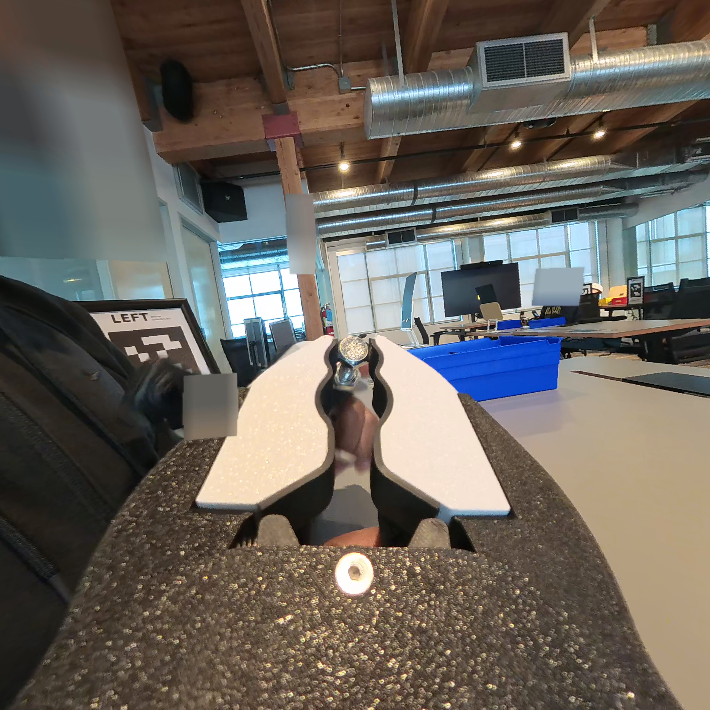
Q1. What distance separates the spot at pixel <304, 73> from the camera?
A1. 115.9 in

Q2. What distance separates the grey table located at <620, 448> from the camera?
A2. 13.8 in

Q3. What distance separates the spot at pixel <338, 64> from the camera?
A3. 115.9 in

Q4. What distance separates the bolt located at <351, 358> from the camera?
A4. 5.3 in

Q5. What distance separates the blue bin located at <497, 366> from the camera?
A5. 23.0 in

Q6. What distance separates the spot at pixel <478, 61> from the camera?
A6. 90.3 in

